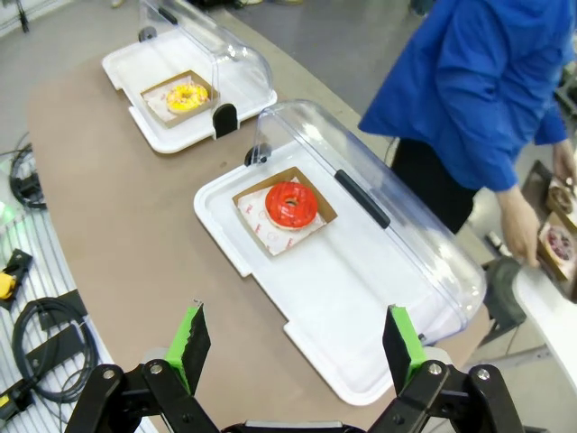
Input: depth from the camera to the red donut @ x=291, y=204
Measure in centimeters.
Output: That's 57 cm.
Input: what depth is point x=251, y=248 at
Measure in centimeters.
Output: Looks like 54 cm.
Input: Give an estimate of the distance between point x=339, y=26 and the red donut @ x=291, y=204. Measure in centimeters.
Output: Roughly 283 cm.
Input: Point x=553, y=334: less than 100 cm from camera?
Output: Yes.
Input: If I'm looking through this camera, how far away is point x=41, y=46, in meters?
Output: Point x=41, y=46 sits about 2.08 m away.
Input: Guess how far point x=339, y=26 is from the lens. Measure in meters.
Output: Looks like 2.68 m.
